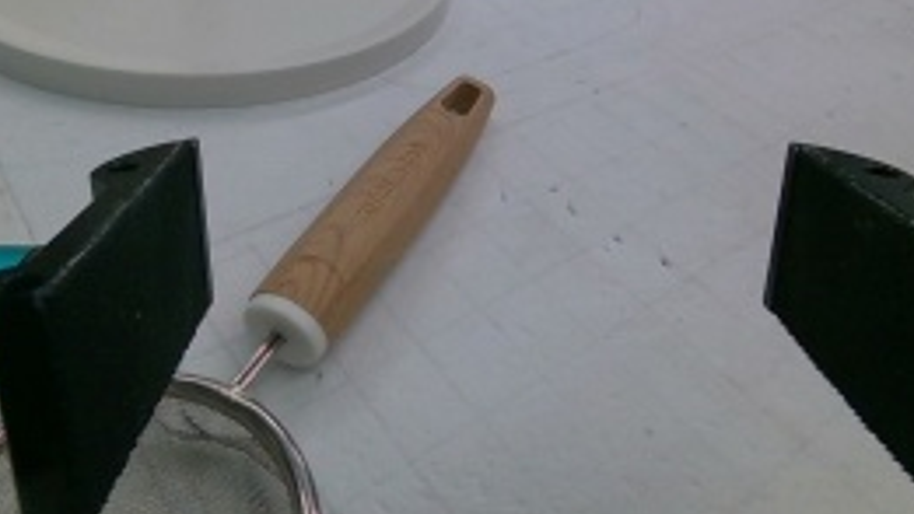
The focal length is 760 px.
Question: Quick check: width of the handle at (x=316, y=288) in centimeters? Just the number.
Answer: 2.2

